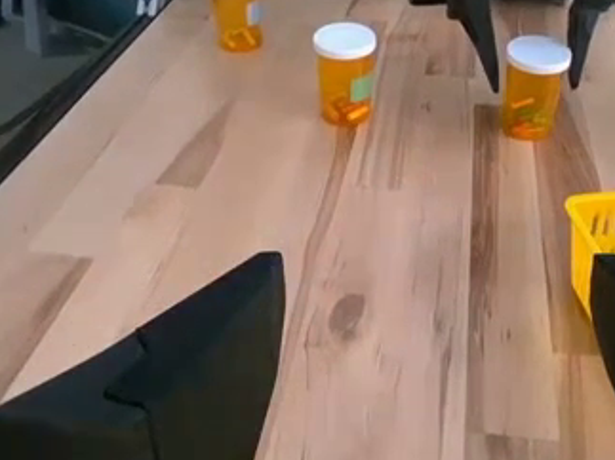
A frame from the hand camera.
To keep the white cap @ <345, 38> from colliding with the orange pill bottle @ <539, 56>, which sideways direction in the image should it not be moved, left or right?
right
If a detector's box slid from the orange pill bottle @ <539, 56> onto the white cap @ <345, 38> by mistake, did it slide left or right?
left
